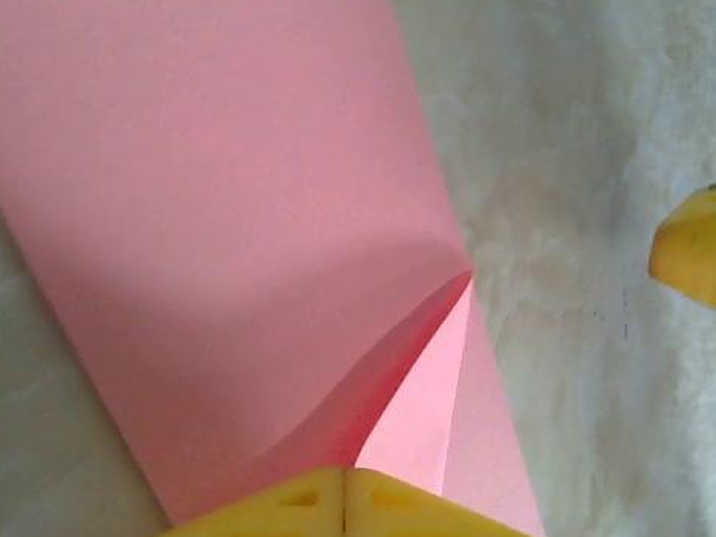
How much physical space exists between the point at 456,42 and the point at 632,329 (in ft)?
0.50

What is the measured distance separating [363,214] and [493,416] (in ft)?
0.24

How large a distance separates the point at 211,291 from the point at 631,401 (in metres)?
0.21

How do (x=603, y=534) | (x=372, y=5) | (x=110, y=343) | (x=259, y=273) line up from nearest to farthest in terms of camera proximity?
(x=110, y=343) → (x=259, y=273) → (x=372, y=5) → (x=603, y=534)

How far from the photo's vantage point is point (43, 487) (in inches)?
3.14

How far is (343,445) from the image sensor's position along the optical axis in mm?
122

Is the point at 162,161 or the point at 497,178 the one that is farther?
the point at 497,178

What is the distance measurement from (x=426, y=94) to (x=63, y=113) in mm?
89

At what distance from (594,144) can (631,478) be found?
0.447 ft

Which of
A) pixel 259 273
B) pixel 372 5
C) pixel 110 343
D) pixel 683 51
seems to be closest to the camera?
pixel 110 343

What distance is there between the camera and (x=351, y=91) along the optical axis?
0.419 ft

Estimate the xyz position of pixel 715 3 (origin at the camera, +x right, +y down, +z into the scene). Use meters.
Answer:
(0.216, -0.160, 0.370)

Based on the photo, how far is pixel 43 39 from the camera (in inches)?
3.21

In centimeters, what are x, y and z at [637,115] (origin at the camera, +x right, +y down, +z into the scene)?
(11.9, -6.5, 26.1)

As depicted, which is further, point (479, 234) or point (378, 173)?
point (479, 234)

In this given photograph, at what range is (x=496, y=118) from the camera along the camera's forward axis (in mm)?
172

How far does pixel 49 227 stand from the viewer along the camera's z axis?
0.08 m

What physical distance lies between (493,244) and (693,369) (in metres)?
0.21

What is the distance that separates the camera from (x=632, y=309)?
252mm

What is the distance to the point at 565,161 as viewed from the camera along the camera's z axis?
8.12 inches

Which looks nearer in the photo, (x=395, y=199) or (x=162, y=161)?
(x=162, y=161)

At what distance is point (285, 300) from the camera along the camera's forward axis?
0.11 metres

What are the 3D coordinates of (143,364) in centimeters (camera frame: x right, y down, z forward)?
(-3.3, 1.5, 9.1)
